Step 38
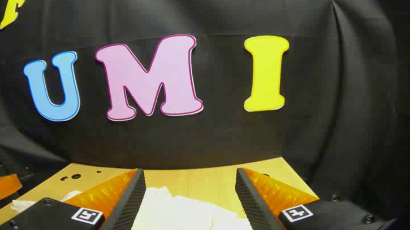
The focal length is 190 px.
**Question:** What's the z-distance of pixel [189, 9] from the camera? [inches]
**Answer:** The camera is 20.4 inches from pixel [189, 9].

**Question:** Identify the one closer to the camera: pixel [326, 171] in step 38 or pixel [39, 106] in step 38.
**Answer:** Pixel [39, 106] in step 38 is in front.

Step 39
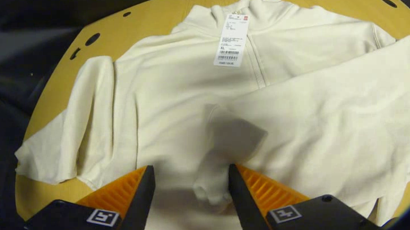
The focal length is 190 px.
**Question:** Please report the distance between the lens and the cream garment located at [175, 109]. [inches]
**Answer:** The camera is 8.1 inches from the cream garment located at [175, 109].

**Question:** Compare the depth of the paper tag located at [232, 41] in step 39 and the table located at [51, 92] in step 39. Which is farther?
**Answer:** My answer is the table.

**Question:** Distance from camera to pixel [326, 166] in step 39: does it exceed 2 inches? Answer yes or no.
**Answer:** Yes.

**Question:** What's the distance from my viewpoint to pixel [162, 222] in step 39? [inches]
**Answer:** Maybe 5.8 inches.

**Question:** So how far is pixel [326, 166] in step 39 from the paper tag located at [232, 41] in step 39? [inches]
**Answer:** 8.4 inches or so.

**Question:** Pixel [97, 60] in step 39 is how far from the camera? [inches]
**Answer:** Around 9.8 inches.

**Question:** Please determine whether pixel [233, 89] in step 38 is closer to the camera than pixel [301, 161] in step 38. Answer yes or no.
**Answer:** Yes.

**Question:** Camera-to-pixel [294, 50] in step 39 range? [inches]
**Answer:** Roughly 7.9 inches from the viewpoint.

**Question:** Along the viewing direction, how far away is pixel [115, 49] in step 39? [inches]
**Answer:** It's roughly 12.8 inches from the lens.

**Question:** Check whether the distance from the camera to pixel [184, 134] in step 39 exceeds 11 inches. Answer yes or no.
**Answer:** No.

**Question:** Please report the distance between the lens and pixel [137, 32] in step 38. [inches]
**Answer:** About 20.7 inches from the camera.

